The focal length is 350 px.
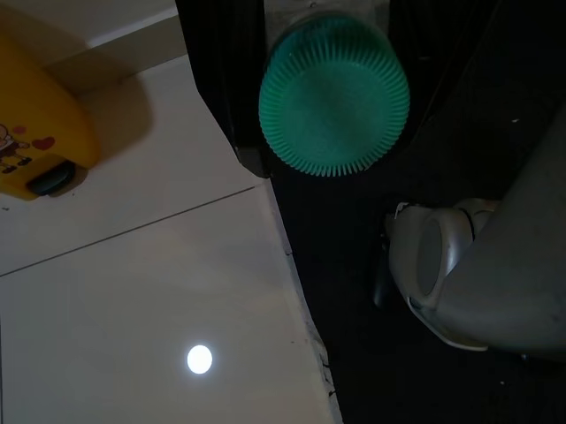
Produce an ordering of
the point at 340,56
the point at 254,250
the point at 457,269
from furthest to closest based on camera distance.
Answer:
the point at 254,250
the point at 457,269
the point at 340,56

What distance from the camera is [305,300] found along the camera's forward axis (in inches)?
20.22

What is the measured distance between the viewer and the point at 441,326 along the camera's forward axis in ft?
0.793

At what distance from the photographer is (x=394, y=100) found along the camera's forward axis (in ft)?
0.221

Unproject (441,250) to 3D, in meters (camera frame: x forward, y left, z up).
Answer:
(0.235, -0.107, -0.022)

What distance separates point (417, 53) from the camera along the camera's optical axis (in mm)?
72

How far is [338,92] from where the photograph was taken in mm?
66

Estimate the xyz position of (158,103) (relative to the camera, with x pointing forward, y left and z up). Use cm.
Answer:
(61.3, 21.8, 20.1)

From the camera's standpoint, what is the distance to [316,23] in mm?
63

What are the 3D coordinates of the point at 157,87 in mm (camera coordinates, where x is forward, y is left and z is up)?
(621, 223, 232)

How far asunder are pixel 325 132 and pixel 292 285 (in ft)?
1.525

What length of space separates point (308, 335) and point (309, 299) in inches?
2.01

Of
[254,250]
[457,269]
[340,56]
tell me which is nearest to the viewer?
[340,56]

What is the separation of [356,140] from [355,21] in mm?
22

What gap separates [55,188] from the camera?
57.1cm

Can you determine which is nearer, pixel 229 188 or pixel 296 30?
pixel 296 30

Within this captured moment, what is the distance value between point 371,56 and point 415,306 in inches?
9.80

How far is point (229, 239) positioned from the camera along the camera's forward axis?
549 millimetres

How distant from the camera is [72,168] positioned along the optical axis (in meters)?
0.577

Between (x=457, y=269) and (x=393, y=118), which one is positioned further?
(x=457, y=269)

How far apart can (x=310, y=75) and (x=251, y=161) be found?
3.0 centimetres

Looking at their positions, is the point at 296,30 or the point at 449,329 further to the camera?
the point at 449,329

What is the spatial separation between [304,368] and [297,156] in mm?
472
